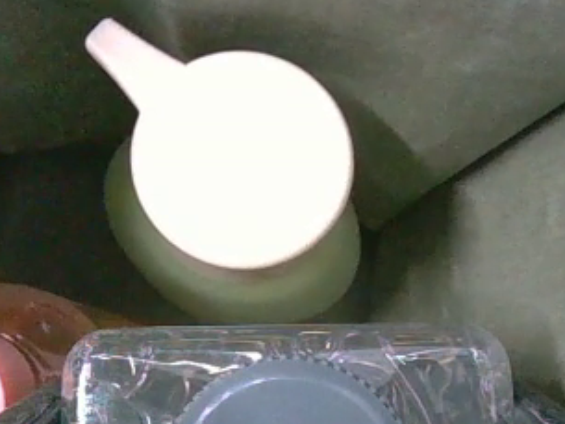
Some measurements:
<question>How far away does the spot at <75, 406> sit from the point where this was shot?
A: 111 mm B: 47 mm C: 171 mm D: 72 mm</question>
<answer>A</answer>
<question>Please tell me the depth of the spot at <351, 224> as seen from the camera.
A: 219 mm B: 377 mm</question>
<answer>A</answer>
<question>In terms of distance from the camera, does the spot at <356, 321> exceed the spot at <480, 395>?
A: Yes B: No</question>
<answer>A</answer>
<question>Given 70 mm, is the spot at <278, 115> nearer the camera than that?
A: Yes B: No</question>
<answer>B</answer>
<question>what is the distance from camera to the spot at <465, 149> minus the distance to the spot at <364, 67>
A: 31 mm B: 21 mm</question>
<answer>A</answer>
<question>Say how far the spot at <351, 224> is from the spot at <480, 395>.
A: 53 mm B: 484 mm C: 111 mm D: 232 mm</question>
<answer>C</answer>
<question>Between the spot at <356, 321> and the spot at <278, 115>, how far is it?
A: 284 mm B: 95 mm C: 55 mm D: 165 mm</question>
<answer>D</answer>
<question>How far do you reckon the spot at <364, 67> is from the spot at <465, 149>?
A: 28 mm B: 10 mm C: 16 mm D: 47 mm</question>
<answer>D</answer>
